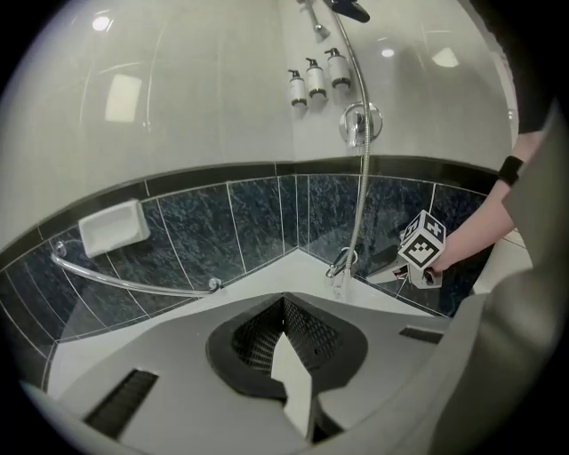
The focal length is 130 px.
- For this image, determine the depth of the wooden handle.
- not visible
- Give the pixel coordinates of the mixer valve.
- (360, 123)
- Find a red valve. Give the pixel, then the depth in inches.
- not in view
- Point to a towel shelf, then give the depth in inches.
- not visible
